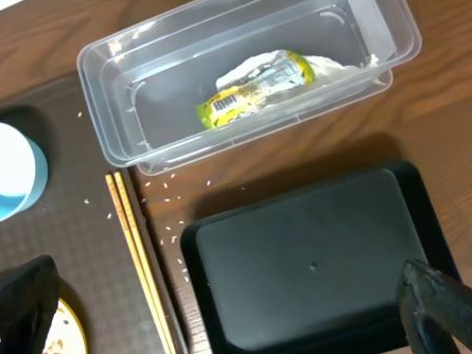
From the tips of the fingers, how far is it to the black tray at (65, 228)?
15.6 inches

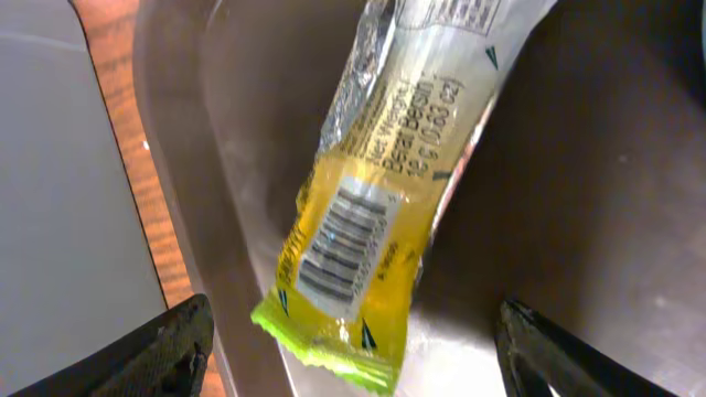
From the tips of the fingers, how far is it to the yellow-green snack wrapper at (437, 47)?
2.8 inches

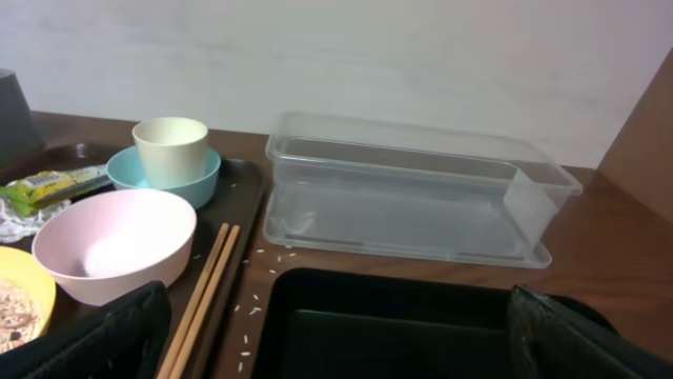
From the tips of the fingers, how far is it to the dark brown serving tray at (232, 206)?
13.1 inches

